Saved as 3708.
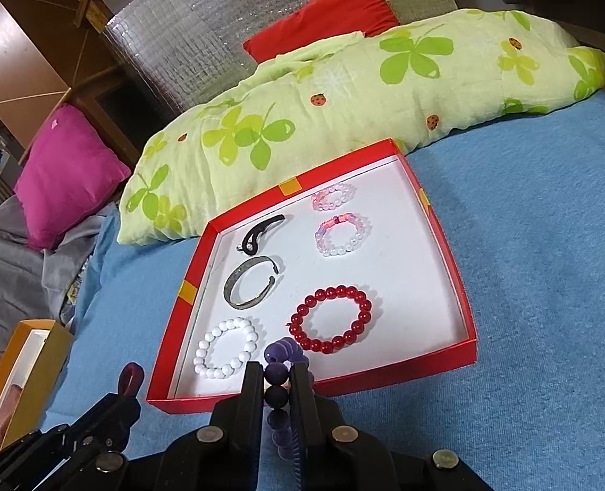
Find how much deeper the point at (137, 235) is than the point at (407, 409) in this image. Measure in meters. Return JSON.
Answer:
{"answer_m": 0.328}
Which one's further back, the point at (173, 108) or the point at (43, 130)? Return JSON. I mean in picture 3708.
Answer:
{"answer": "point at (173, 108)"}
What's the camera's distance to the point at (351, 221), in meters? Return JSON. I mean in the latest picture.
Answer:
{"answer_m": 0.318}
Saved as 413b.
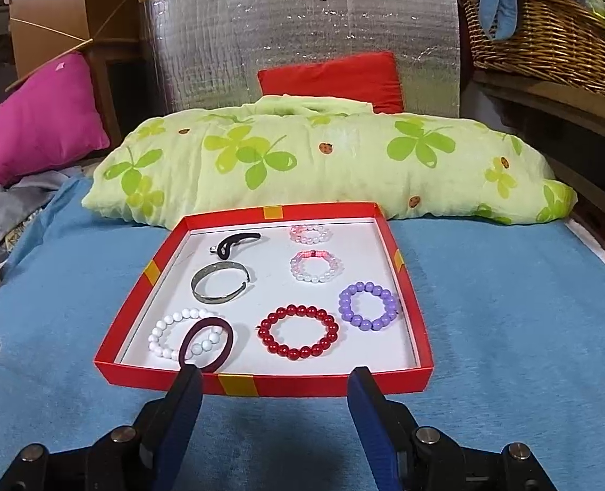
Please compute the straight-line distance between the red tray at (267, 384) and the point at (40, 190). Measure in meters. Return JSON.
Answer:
{"answer_m": 0.780}
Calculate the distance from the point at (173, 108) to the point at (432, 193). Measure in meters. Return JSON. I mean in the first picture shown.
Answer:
{"answer_m": 0.997}
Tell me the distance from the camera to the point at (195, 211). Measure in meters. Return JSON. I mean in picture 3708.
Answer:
{"answer_m": 0.465}
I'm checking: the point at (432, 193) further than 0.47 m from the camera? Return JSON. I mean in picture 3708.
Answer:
{"answer": false}
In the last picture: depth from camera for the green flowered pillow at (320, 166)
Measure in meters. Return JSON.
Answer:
{"answer_m": 0.443}
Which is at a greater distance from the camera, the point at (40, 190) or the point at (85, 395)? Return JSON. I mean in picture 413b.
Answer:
{"answer": "point at (40, 190)"}
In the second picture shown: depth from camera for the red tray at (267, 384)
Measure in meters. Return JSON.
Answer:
{"answer_m": 0.210}
